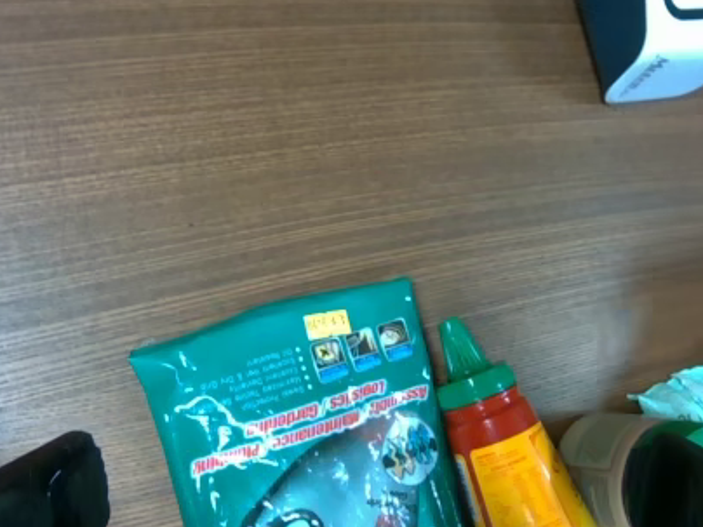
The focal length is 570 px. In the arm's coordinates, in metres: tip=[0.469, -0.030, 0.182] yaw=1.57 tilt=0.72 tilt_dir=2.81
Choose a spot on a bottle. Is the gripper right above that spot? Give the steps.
Bottle: pixel (535, 522)
Where the gripper would land: (271, 413)
Error right in the image ≈ 0.117 m
Error up in the image ≈ -0.048 m
Image right, in the arm's axes = (cos(yaw), sin(yaw)) = (cos(1.57), sin(1.57)) = (0.001, 1.000)
Image up, in the arm's axes = (-sin(yaw), cos(yaw)) = (-1.000, 0.001)
Move = error right × image right + error up × image up = 0.117 × (0.001, 1.000) + (-0.048) × (-1.000, 0.001) = (0.048, 0.117) m
Goal = tip + move = (0.469, -0.030) + (0.048, 0.117) = (0.517, 0.087) m
Distance to move = √(0.048² + 0.117²) = 0.126 m
Lined up (within 0.02 m)? 0.126 ≥ 0.02, so no
